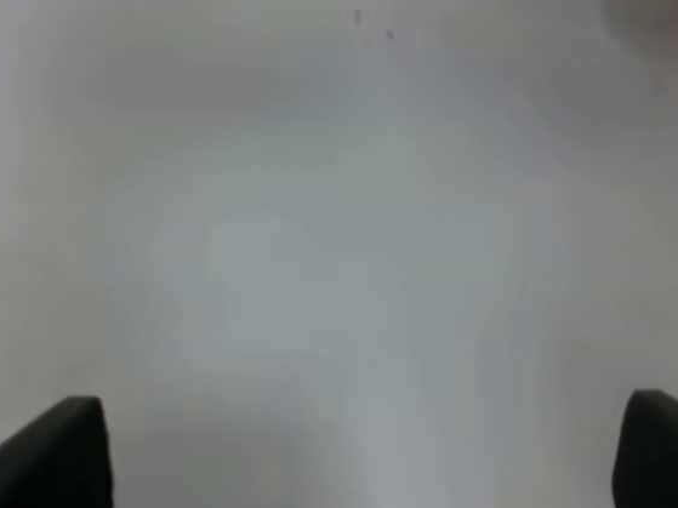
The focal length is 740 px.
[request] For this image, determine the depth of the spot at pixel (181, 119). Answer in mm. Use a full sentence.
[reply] Measured from the camera, the spot at pixel (181, 119) is 415 mm away.
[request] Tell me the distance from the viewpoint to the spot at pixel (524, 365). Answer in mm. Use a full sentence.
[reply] The camera's distance to the spot at pixel (524, 365) comes out to 357 mm.
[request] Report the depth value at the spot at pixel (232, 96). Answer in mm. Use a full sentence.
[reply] The z-distance from the camera to the spot at pixel (232, 96) is 419 mm.
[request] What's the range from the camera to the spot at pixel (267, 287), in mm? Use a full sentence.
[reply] The spot at pixel (267, 287) lies at roughly 377 mm from the camera.
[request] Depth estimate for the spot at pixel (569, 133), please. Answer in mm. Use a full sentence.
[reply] Looking through the camera, the spot at pixel (569, 133) is about 401 mm away.
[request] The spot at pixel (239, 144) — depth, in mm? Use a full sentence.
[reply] The estimated depth of the spot at pixel (239, 144) from the camera is 407 mm.
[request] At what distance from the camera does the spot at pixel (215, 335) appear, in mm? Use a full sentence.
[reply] The distance from the camera to the spot at pixel (215, 335) is 369 mm.
